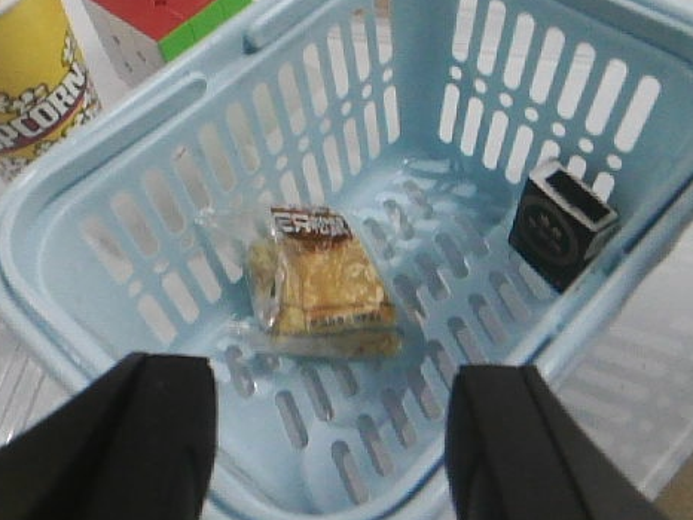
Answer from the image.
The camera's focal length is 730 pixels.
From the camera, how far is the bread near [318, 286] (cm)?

Close to 41.9 cm.

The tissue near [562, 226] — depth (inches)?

16.7 in or so.

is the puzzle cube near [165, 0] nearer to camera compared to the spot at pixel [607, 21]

no

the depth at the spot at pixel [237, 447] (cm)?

The camera is 43.5 cm from the spot at pixel [237, 447].

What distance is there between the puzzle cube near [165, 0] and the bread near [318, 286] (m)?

About 0.253 m, straight-line.

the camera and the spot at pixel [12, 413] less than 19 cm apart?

no

